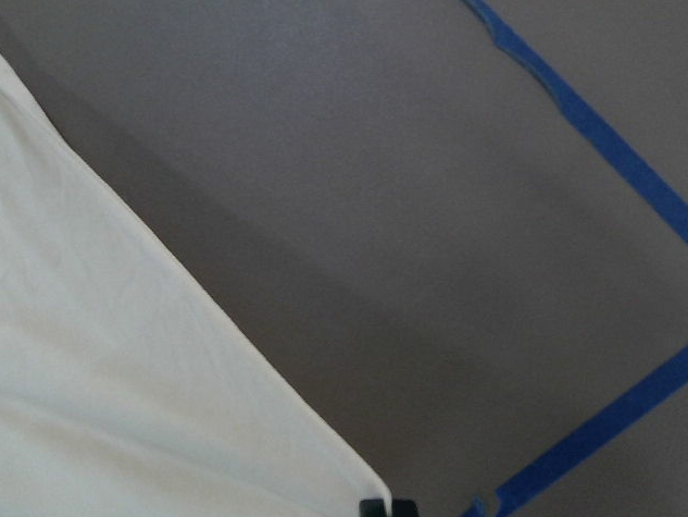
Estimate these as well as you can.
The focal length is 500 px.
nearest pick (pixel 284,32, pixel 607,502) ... pixel 607,502
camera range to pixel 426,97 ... 21.3 cm
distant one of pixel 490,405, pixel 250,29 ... pixel 250,29
